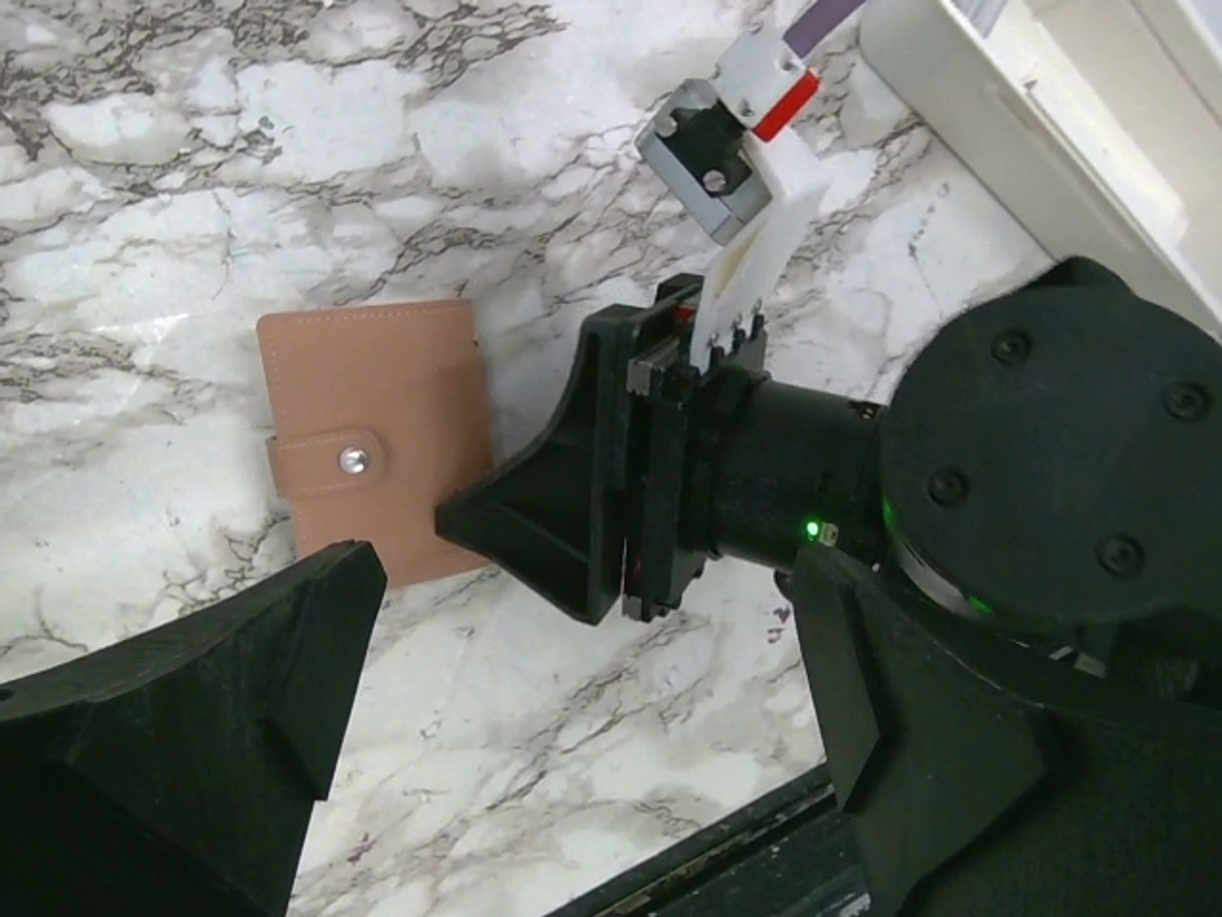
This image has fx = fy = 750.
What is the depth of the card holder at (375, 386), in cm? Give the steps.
Physical size ≈ 10.4 cm
Edge pixels: (367, 306), (391, 586)
Size in pixels = sqrt((391 - 367)^2 + (586 - 306)^2) = 281 px
Distance from the camera = focal length * physical size / size in pixels = 750 * 10.4 / 281 = 27.8 cm
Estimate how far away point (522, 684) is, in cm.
33.3
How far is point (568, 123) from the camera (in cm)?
30.5
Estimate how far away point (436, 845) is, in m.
0.33
